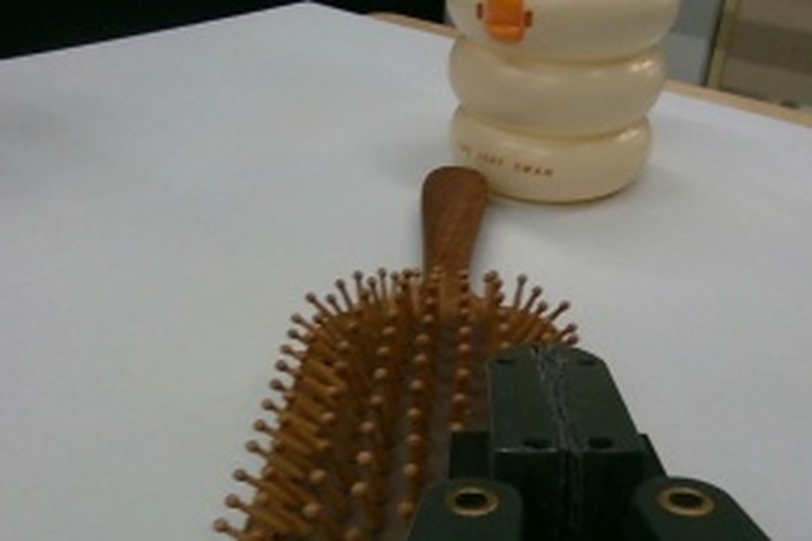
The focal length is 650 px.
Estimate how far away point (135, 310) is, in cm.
24.1
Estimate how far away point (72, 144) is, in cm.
35.8
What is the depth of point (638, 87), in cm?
28.7
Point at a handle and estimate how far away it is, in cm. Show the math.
Position in the image: (453, 185)
Endpoints: (423, 221), (480, 221)
Apparent span = 480 - 423 = 57 px
Physical span ~ 2.4 cm
Distance = focal length * physical span / apparent span = 650 * 2.4 / 57 = 27.4 cm
